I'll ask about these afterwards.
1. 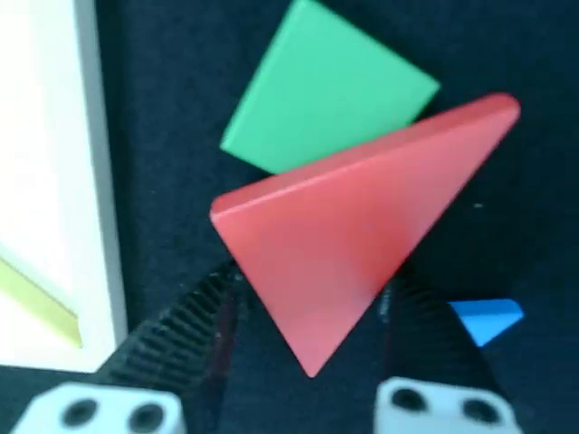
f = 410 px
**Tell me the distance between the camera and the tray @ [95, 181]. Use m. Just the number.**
0.104

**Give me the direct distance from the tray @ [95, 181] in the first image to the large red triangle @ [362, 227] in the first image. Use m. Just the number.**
0.068

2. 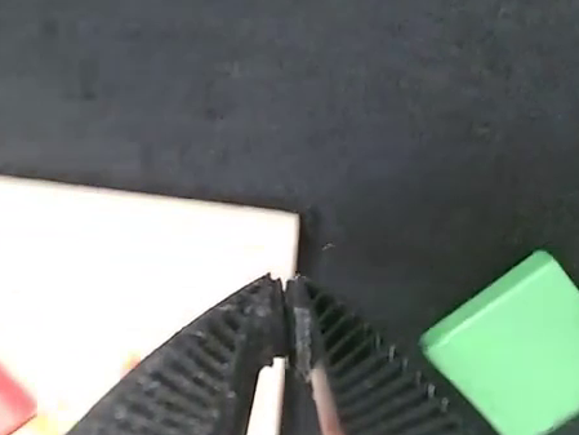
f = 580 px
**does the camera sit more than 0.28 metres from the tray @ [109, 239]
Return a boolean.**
false

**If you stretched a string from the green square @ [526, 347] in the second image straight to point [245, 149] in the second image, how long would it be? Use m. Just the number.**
0.078

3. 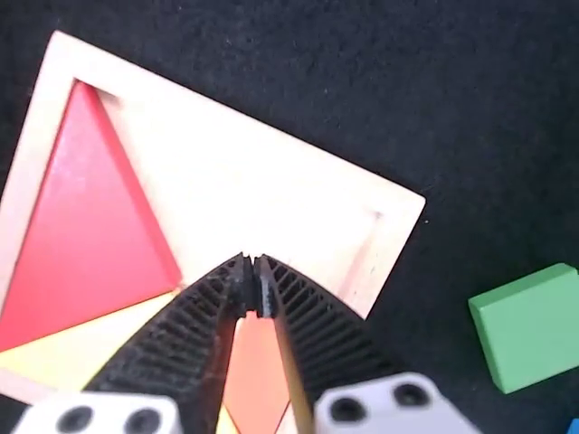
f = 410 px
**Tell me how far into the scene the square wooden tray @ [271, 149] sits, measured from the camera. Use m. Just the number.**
0.132

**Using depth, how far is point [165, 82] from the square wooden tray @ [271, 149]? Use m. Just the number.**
0.038

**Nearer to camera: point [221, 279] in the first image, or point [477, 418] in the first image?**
point [477, 418] in the first image

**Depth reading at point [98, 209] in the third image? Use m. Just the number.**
0.131

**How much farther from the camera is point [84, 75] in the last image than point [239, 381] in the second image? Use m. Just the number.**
0.024

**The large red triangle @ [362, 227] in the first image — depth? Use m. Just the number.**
0.103

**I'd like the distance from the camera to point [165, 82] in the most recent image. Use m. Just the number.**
0.126

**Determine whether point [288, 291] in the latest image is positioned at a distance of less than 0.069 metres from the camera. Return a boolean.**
false

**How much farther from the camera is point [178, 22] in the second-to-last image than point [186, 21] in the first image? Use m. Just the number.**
0.037

